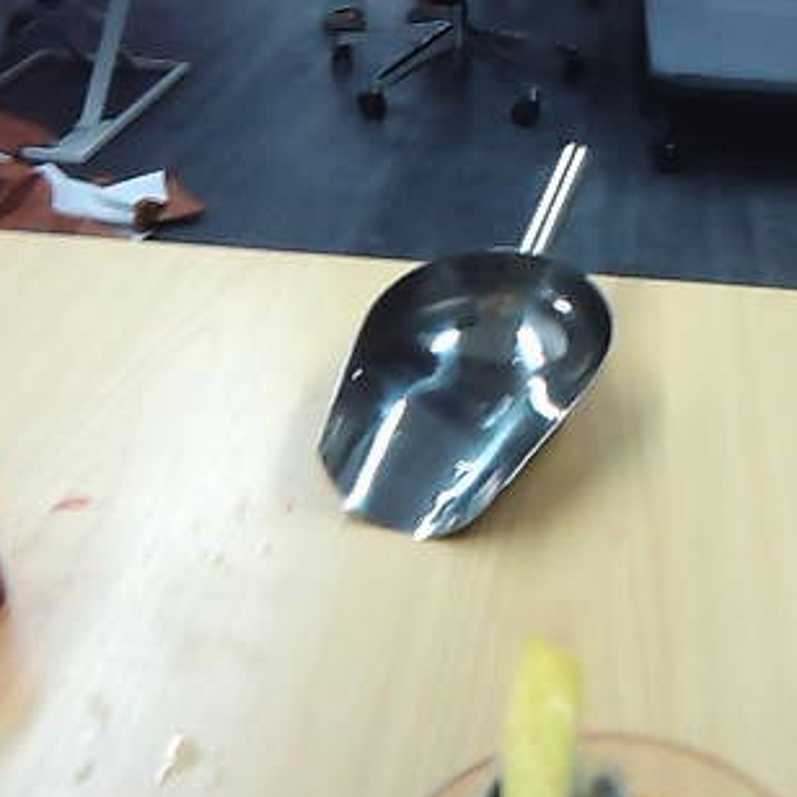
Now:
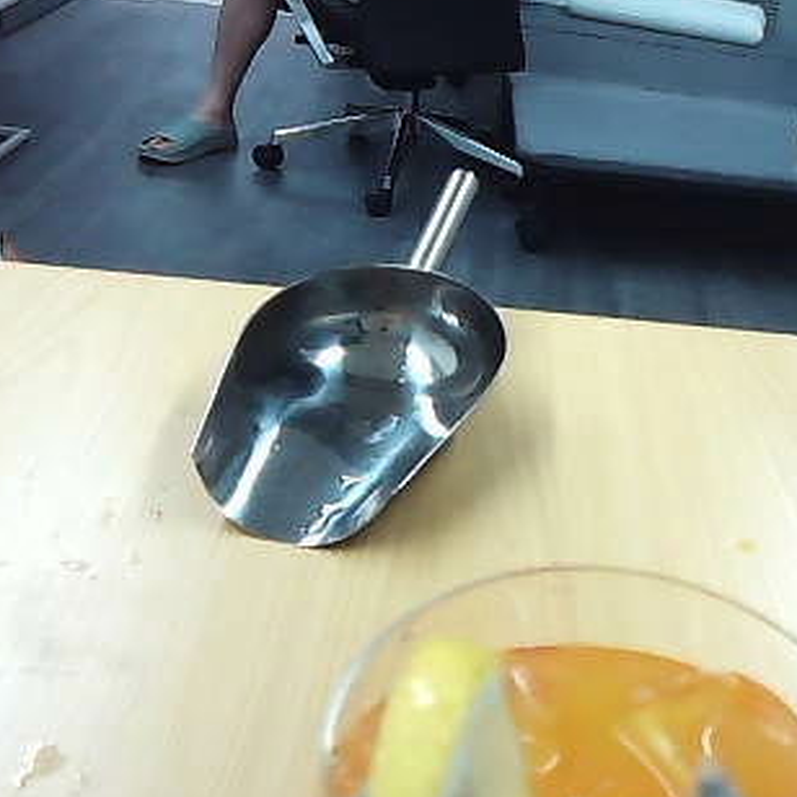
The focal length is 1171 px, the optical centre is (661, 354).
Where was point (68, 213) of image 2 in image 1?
[227, 146]
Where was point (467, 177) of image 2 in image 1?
[579, 151]
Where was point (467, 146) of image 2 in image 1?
[602, 64]
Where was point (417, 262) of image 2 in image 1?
[529, 243]
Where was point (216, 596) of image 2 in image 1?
[338, 588]
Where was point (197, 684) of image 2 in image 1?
[321, 677]
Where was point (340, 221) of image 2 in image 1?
[479, 148]
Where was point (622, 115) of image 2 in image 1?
[758, 26]
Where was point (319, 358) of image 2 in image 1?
[436, 342]
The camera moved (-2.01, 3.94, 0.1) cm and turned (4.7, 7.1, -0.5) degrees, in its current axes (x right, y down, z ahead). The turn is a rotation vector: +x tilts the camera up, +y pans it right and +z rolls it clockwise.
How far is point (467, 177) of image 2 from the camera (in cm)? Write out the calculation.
Same point in image 1: (579, 151)
Lens distortion: small
Corrected for the turn = (579, 151) rotated by (-4.7, -7.1, 0.5) degrees = (434, 245)
Parallax in y = 245 − 177 = 68 px
Pixels from centre = 245 − 354 = -109 px
Depth = (focal length × move down − pixels from centre × move ahead) ÷ parallax = (1171 × 3.94 − (-109) × 0.1) ÷ 68 = (4613.74 − (-10.9)) ÷ 68 = 4624.64 ÷ 68 = 68.0 cm
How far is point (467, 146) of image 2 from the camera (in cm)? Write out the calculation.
Same point in image 1: (602, 64)
Lens distortion: small
Corrected for the turn = (602, 64) rotated by (-4.7, -7.1, 0.5) degrees = (459, 160)
Parallax in y = 160 − 146 = 14 px
Pixels from centre = 160 − 354 = -194 px
Depth = (focal length × move down − pixels from centre × move ahead) ÷ parallax = (1171 × 3.94 − (-194) × 0.1) ÷ 14 = (4613.74 − (-19.4)) ÷ 14 = 4633.14 ÷ 14 = 330.9 cm
